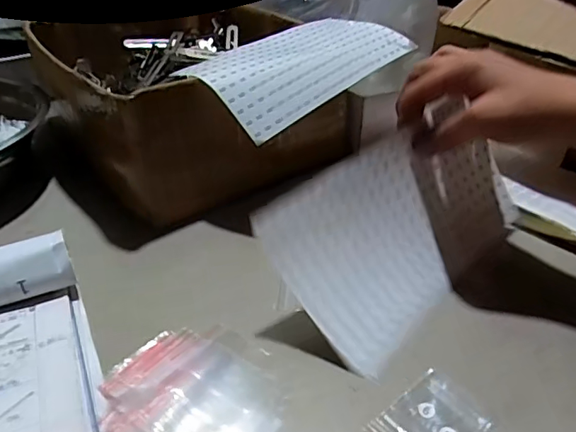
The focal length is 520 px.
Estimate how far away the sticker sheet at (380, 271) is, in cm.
39.4
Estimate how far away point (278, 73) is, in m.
0.48
